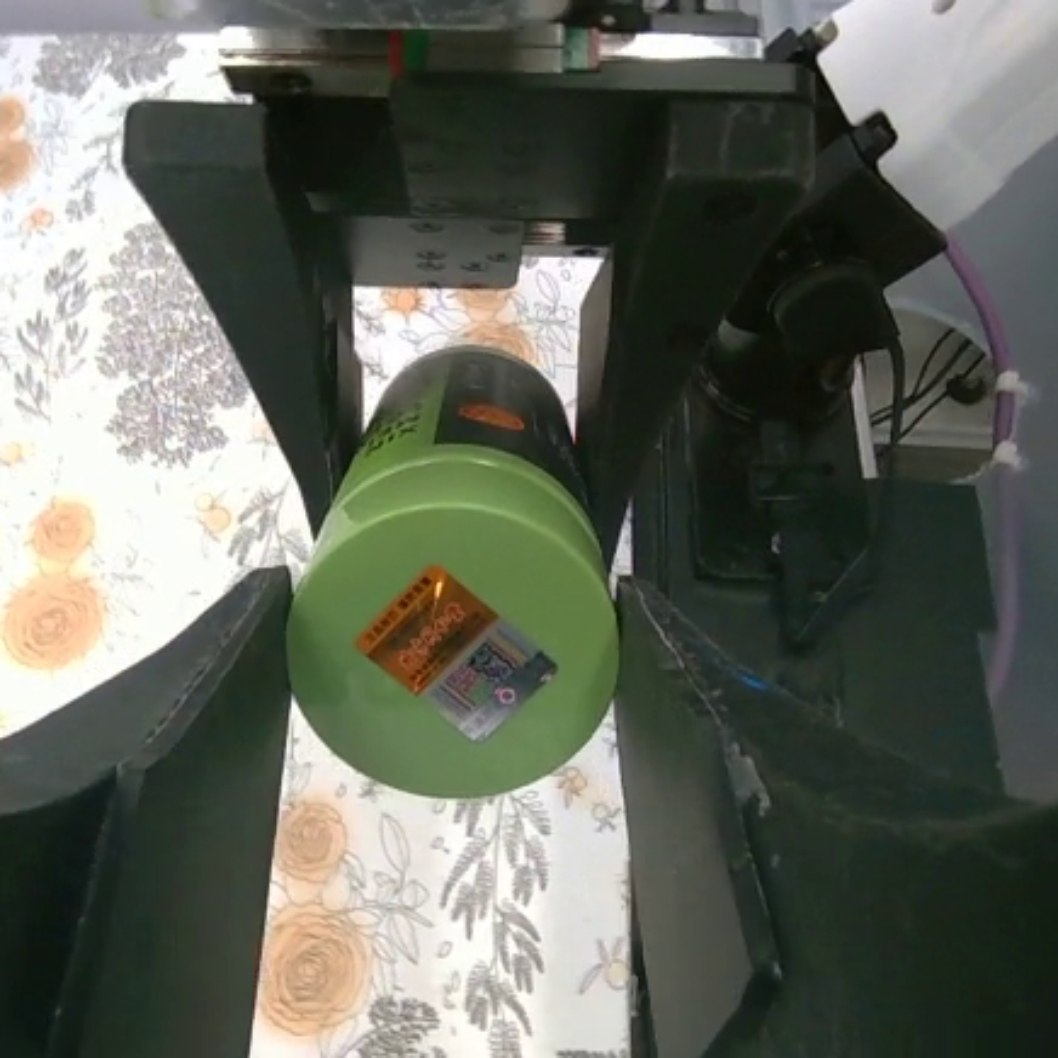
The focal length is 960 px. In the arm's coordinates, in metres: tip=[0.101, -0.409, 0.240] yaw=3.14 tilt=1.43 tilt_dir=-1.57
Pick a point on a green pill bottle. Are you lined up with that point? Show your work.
Green pill bottle: at (450, 639)
Where the gripper would land if it went straight down: (457, 599)
Error right in the image ≈ -0.001 m
Error up in the image ≈ -0.010 m
Image right, in the arm's axes = (cos(yaw), sin(yaw)) = (cos(3.14), sin(3.14)) = (-1.000, 0.002)
Image up, in the arm's axes = (-sin(yaw), cos(yaw)) = (-0.002, -1.000)
Move = error right × image right + error up × image up = -0.001 × (-1.000, 0.002) + (-0.010) × (-0.002, -1.000) = (0.001, 0.010) m
Target = tip + move = (0.101, -0.409) + (0.001, 0.010) = (0.102, -0.399) m
Length of the move = √(0.001² + 0.010²) = 0.010 m
Lined up (within 0.02 m)? 0.010 < 0.02, so yes
